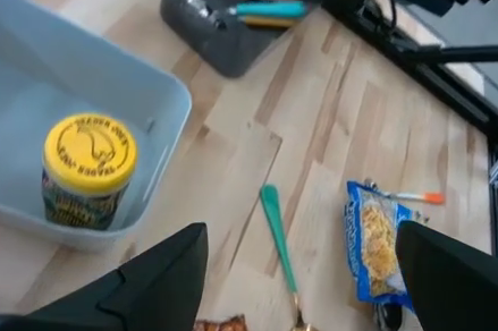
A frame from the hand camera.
(1) To tow the yellow-lidded jar toward the nearer side edge of the picture, do you pull it left?
Solution: yes
(2) If a wipe transition reveals the image starting from the left edge, is the gripper revealed before or after the yellow-lidded jar?
Solution: after
